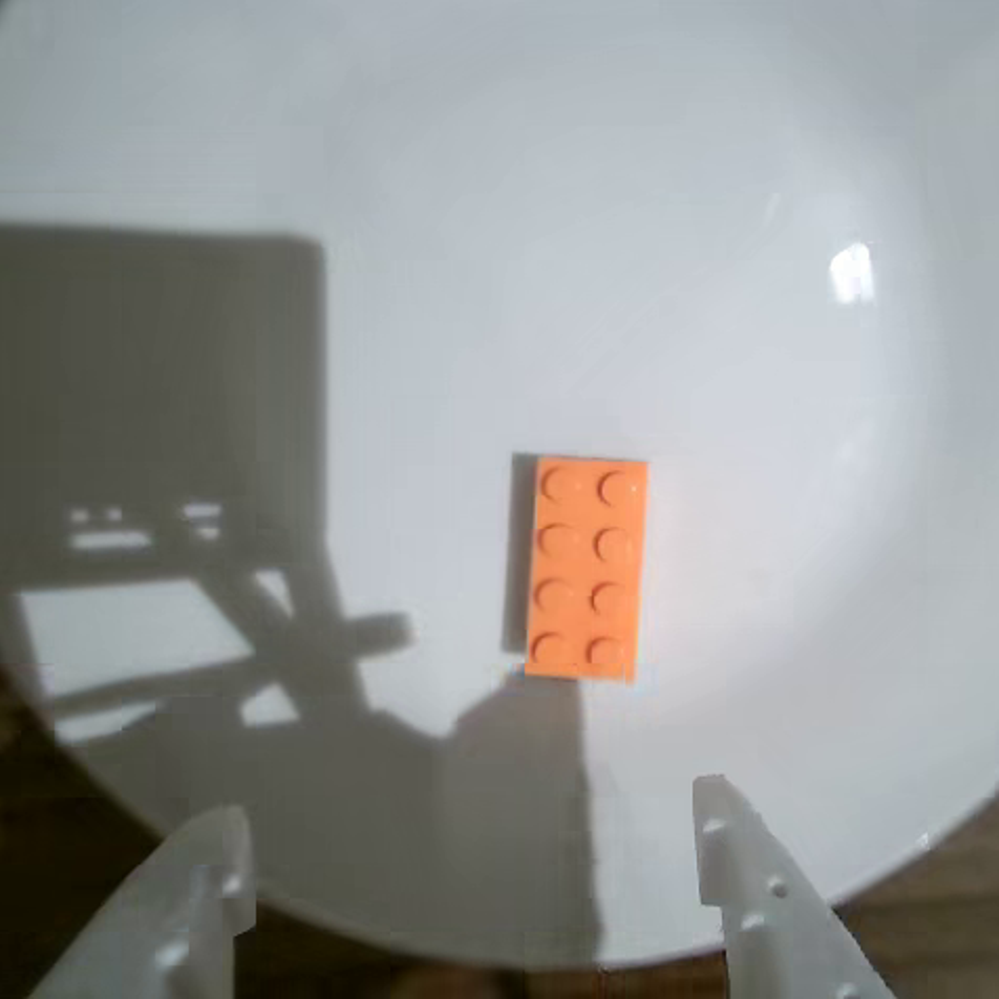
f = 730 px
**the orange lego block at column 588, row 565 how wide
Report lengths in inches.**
0.8 in or so.

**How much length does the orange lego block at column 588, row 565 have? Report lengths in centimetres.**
Maybe 3.6 cm.

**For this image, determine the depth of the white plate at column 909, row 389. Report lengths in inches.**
It's 5.0 in away.

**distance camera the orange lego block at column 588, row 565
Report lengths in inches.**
Around 4.8 in.

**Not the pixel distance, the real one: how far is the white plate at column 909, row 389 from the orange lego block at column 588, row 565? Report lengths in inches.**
Estimated: 2.5 in.

